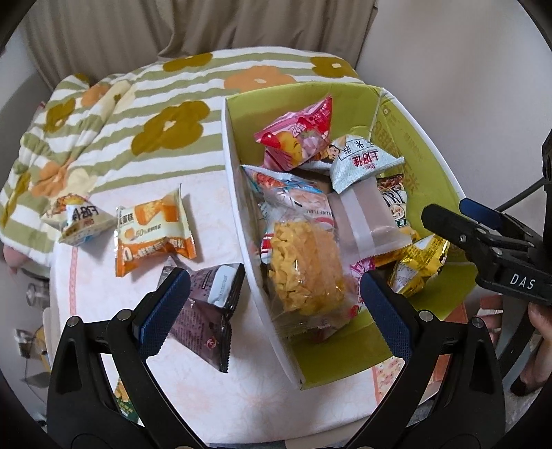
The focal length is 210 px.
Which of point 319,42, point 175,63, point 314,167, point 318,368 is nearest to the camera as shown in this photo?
point 318,368

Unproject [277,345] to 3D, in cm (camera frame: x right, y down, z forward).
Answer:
(0.0, 8.9, 12.2)

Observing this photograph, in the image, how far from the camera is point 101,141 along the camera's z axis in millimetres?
585

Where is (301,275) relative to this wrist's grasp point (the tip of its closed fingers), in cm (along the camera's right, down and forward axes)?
(1.8, 1.2, 2.1)

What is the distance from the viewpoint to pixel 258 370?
20.8 centimetres

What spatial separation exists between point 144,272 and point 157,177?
0.350 meters

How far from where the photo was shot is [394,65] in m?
0.770

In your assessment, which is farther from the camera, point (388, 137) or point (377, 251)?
point (388, 137)

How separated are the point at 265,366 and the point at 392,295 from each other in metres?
0.213

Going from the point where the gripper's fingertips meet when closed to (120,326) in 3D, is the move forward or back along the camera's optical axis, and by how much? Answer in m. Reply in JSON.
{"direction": "back", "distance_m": 0.076}

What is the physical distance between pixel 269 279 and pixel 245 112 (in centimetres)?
20.3

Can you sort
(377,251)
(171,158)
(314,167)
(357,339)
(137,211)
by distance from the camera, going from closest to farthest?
(357,339) → (377,251) → (137,211) → (314,167) → (171,158)

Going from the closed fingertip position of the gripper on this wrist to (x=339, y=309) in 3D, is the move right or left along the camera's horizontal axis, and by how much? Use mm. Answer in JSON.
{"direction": "right", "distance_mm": 54}

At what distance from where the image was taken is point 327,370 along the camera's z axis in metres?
0.124

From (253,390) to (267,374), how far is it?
1.19 inches

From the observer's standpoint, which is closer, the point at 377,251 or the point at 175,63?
the point at 377,251

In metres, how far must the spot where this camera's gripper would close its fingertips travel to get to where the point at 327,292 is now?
0.054

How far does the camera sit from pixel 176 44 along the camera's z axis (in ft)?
2.755

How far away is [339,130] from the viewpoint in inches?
13.02

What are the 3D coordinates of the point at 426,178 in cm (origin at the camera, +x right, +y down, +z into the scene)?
(20.5, -4.7, 23.8)

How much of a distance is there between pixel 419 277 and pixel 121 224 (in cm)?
35.5

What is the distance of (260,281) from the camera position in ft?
0.496

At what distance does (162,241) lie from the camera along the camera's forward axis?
0.733 ft

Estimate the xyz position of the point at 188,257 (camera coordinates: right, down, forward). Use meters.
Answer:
(-0.110, 0.056, 0.242)

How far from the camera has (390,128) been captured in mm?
283

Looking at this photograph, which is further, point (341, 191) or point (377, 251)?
point (341, 191)

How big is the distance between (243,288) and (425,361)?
0.771 ft
